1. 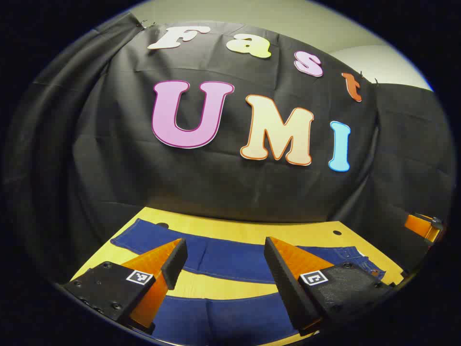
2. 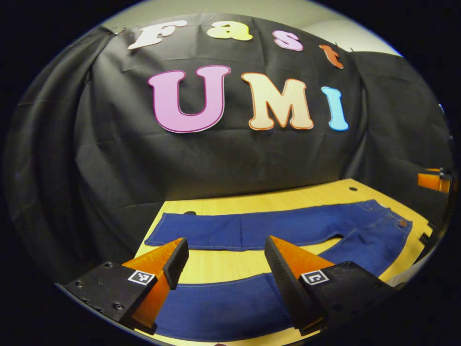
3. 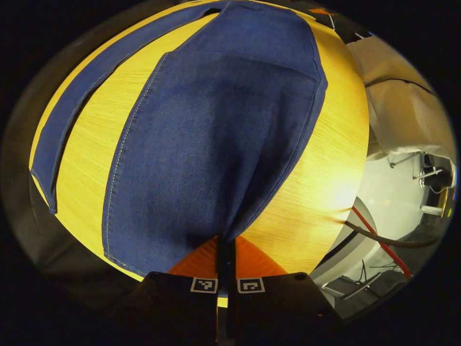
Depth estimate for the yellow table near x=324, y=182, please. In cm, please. 13.4
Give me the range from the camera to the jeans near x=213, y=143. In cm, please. 12.5
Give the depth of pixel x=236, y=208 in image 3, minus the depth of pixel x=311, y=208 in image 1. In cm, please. -53.7
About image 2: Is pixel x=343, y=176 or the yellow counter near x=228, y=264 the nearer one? yellow counter near x=228, y=264
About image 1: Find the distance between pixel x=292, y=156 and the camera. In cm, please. 59.8
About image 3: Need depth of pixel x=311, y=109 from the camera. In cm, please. 12.3
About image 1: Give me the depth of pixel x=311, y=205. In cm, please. 66.0
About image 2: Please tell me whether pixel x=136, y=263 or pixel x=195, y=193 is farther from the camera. pixel x=195, y=193
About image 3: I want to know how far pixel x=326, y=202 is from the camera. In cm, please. 13.4
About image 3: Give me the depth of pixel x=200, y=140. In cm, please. 12.5
